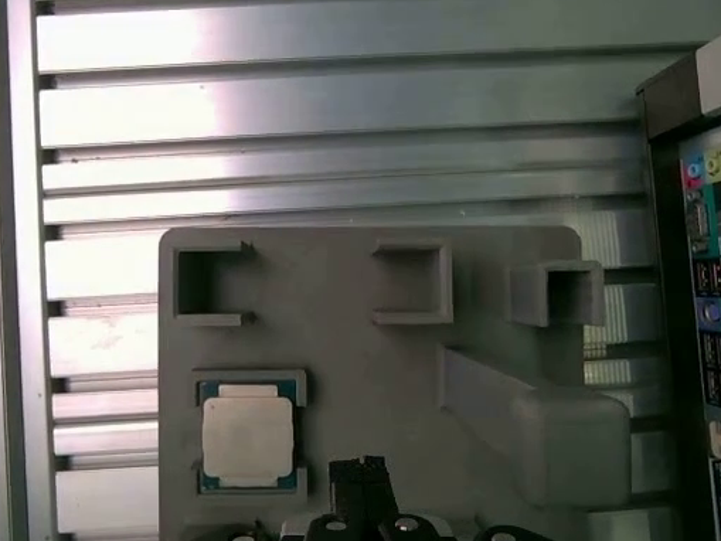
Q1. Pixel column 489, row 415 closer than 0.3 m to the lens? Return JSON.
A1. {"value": true}

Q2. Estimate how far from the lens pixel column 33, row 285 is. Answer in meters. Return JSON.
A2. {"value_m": 0.280}

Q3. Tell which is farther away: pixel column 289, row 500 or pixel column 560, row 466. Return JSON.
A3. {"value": "pixel column 289, row 500"}

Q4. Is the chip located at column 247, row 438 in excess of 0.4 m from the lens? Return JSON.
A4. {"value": false}

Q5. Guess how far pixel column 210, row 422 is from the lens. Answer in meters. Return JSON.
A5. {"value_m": 0.265}

